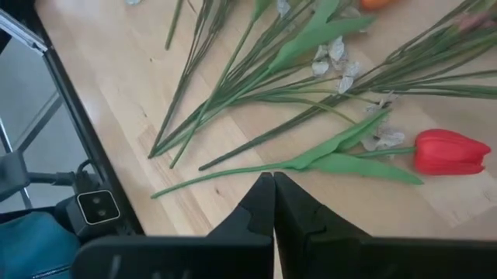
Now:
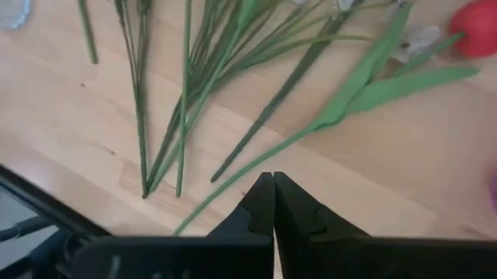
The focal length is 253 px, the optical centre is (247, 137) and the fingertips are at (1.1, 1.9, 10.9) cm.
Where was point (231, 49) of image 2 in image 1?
[257, 82]
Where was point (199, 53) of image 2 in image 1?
[234, 75]
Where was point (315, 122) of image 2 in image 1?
[288, 163]
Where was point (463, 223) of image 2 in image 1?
out of view
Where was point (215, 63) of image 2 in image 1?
[241, 87]
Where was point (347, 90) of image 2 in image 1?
[319, 150]
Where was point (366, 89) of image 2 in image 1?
[332, 156]
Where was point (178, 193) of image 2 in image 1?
[171, 165]
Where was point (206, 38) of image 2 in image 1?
[244, 67]
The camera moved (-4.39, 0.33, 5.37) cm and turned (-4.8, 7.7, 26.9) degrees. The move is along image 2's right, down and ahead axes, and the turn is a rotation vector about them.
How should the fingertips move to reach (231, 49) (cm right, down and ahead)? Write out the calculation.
Same point in image 1: (257, 82)
Lens distortion: small
Without the rotation = (257, 82) rotated by (4.8, -7.7, -26.9) degrees = (192, 69)
Disparity in x = 192 - 231 = -39 px
Pixels from centre = 192 - 247 = -55 px
Depth = (focal length * move right - pixels from centre * move ahead) / disparity = (253 * (-4.39) - (-55) * 5.37) / (-39) = (-1110.67 - (-295.35)) / (-39) = -815.32 / (-39) = 20.9 cm
Right of the camera = (x - centre x) * depth / focal length = (231 - 247) * 20.9 / 253 = -1.3 cm
Down from the camera = (y - centre y) * depth / focal length = (49 - 137) * 20.9 / 253 = -7.3 cm
From the fingertips = (right, down, depth) - fingertips = (-1.3, -7.3, 20.9) - (1.1, 1.9, 10.9) = (-2.4, -9.2, 10.0) cm
Would closing now pinch that exact spot? no
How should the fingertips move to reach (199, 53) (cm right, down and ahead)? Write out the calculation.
Same point in image 1: (234, 75)
Lens distortion: small
Without the rotation = (234, 75) rotated by (4.8, -7.7, -26.9) degrees = (167, 72)
Disparity in x = 167 - 199 = -32 px
Pixels from centre = 167 - 247 = -80 px
Depth = (focal length * move right - pixels from centre * move ahead) / disparity = (253 * (-4.39) - (-80) * 5.37) / (-32) = (-1110.67 - (-429.6)) / (-32) = -681.07 / (-32) = 21.3 cm
Right of the camera = (x - centre x) * depth / focal length = (199 - 247) * 21.3 / 253 = -4.0 cm
Down from the camera = (y - centre y) * depth / focal length = (53 - 137) * 21.3 / 253 = -7.1 cm
From the fingertips = (right, down, depth) - fingertips = (-4.0, -7.1, 21.3) - (1.1, 1.9, 10.9) = (-5.1, -9.0, 10.4) cm
Would closing now pinch that exact spot? no
